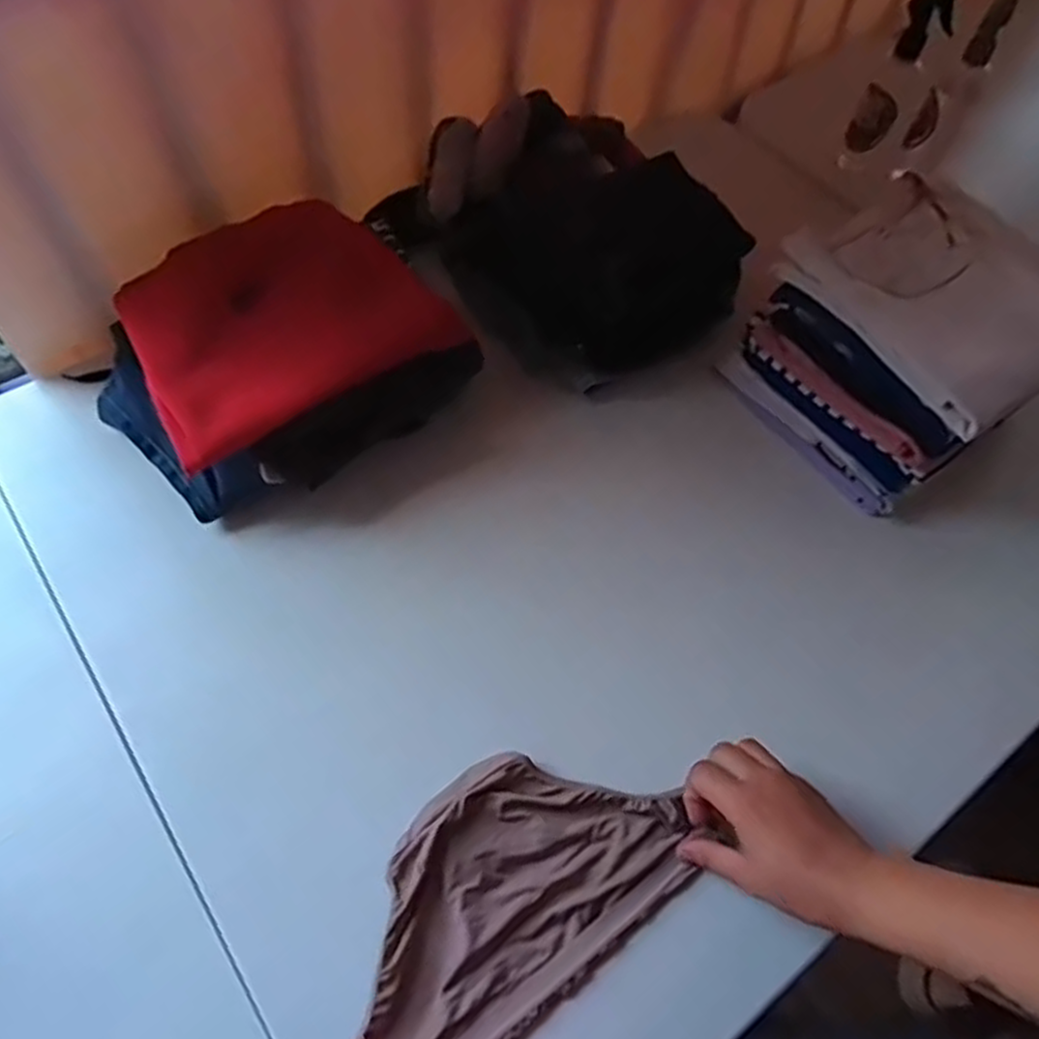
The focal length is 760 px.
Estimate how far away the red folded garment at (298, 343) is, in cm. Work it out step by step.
Edges: (179, 462), (442, 297)
True size ≈ 25.8 cm
Apparent size = √((442 − 179)² + (462 − 297)²) = 310 px
Distance from the camera = focal length × true size / apparent size = 760 × 25.8 / 310 = 63.3 cm
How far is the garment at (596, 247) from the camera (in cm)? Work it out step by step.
Edges: (504, 345), (699, 181)
True size ≈ 24.3 cm
Apparent size = √((699 − 504)² + (345 − 181)²) = 255 px
Distance from the camera = focal length × true size / apparent size = 760 × 24.3 / 255 = 72.4 cm
